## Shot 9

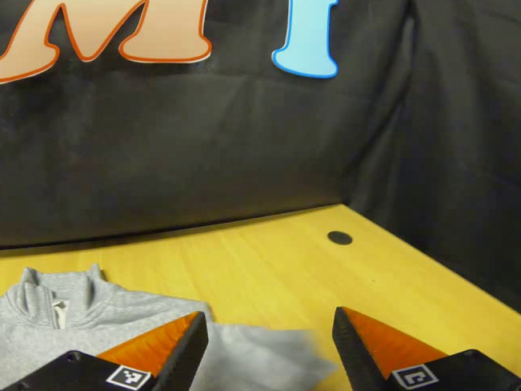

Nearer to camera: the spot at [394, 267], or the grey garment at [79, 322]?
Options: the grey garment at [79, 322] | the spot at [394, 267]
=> the grey garment at [79, 322]
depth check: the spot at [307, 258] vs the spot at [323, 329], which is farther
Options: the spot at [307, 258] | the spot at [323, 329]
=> the spot at [307, 258]
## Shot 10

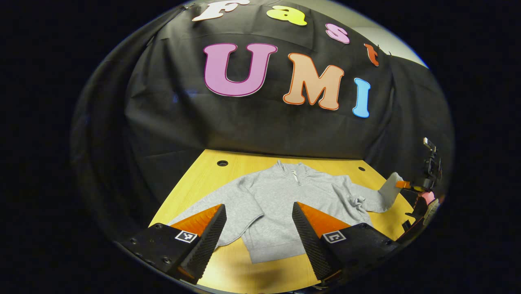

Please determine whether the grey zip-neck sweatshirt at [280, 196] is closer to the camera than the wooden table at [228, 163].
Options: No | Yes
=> Yes
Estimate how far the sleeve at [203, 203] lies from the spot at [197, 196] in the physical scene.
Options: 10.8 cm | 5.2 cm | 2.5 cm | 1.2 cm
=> 5.2 cm
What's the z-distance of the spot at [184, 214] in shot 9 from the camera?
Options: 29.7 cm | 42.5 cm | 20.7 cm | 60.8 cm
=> 42.5 cm
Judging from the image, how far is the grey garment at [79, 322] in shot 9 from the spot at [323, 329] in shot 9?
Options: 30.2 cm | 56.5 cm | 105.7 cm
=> 30.2 cm
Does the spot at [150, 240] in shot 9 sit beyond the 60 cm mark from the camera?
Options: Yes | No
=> No
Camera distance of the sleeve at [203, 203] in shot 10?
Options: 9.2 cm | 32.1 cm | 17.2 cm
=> 32.1 cm
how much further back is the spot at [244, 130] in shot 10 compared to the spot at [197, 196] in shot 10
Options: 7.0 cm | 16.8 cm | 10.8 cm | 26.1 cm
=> 26.1 cm
